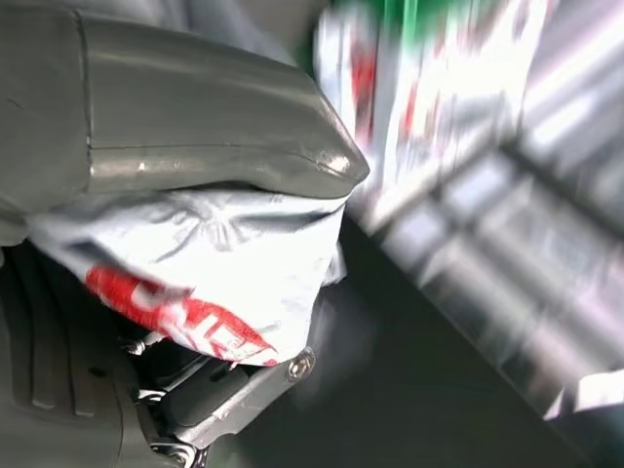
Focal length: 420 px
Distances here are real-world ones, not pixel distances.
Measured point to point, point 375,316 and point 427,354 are 0.035 metres apart.
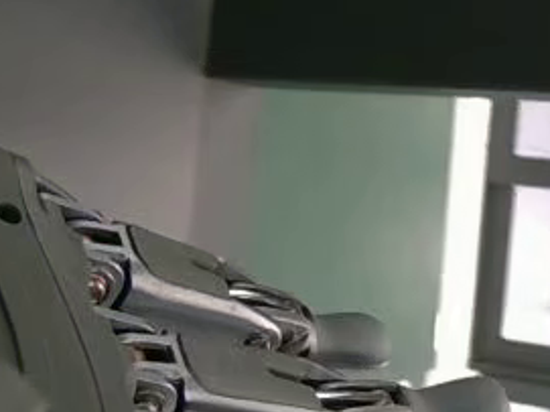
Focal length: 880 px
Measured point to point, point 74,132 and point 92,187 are 0.024 metres apart.
